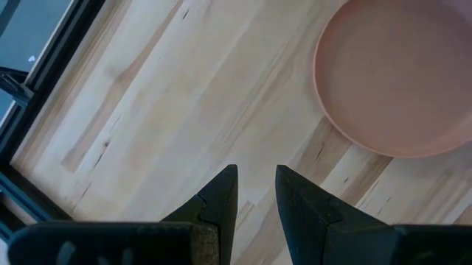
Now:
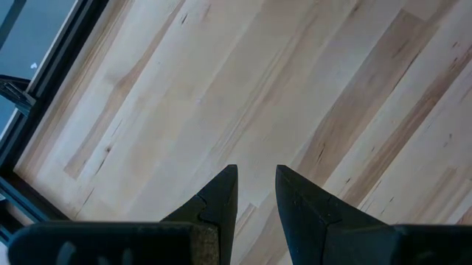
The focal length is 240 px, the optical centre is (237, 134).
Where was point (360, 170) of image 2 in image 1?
[358, 170]
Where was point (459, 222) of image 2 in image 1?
[455, 222]
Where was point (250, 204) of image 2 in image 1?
[248, 201]
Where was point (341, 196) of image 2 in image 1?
[339, 196]
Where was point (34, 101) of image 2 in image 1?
[32, 93]
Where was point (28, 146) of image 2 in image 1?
[25, 138]
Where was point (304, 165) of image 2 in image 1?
[303, 164]
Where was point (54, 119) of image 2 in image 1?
[52, 112]
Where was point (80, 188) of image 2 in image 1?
[77, 182]
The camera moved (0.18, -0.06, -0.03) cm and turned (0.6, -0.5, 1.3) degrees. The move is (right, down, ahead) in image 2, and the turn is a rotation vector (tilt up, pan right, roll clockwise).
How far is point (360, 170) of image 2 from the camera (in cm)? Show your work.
Same point in image 1: (358, 170)
Lens distortion: small
With the camera's turn undone = (358, 170) rotated by (-0.6, 0.5, -1.3) degrees = (362, 170)
Disparity in x = 362 - 360 = 2 px, too small to triangulate
Depth ≈ 26.9 cm
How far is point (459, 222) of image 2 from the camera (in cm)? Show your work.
Same point in image 1: (455, 222)
Lens distortion: small
With the camera's turn undone = (455, 222) rotated by (-0.6, 0.5, -1.3) degrees = (462, 221)
Disparity in x = 462 - 459 = 3 px, too small to triangulate
Depth ≈ 25.3 cm
